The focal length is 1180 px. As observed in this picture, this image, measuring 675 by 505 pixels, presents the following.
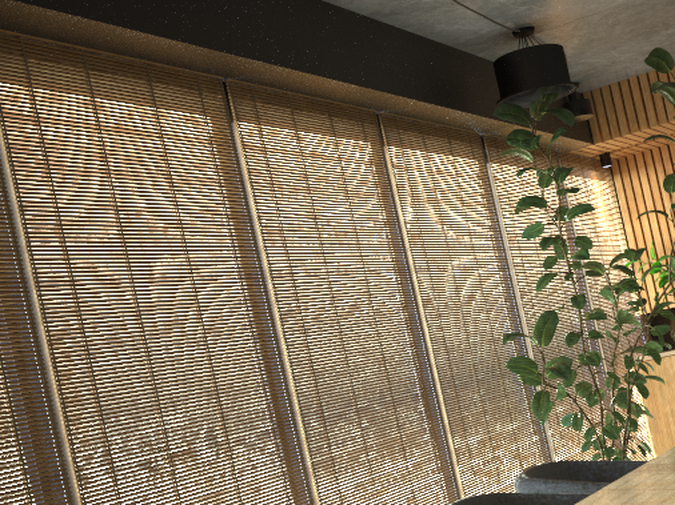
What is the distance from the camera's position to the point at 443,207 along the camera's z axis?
7418mm

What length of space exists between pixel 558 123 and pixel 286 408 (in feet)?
14.1

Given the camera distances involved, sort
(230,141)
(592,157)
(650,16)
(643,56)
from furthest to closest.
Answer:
1. (592,157)
2. (643,56)
3. (650,16)
4. (230,141)

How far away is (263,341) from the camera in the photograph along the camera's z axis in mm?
5440

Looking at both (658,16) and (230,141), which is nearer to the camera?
(230,141)

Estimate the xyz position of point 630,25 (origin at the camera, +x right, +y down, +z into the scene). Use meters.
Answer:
(1.95, -1.51, 7.83)

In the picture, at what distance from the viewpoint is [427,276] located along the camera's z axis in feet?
22.9

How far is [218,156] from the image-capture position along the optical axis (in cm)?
552

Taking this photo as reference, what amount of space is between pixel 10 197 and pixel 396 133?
3.14 m

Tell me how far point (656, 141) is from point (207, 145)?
5.73 metres

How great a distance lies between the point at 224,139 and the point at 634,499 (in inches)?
103

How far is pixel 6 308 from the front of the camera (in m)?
4.23

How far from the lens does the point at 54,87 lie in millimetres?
4717

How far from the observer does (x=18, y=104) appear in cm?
453

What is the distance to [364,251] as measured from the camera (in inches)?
253

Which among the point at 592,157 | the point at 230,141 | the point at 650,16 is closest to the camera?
the point at 230,141

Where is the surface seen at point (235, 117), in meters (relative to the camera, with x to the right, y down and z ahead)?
(-0.47, -0.63, 5.70)

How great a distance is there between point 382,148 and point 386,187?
23 centimetres

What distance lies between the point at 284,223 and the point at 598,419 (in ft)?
13.2

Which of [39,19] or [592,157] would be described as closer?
[39,19]

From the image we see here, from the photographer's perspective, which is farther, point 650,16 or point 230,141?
point 650,16

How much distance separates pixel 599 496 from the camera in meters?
4.25

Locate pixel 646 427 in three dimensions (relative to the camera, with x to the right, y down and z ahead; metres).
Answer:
(2.63, 1.49, 9.82)
